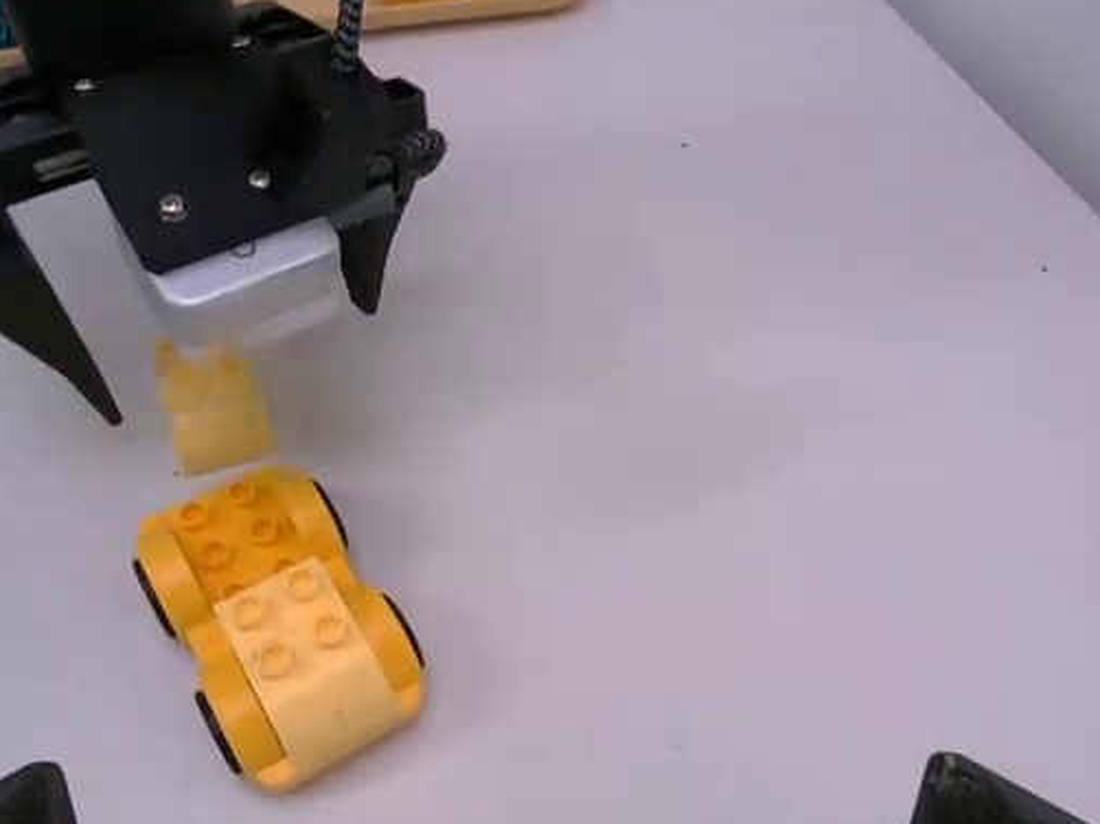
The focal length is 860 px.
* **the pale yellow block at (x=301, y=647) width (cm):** 3.1
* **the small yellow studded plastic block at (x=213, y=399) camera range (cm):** 29.1
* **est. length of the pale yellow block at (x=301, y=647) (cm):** 5.3
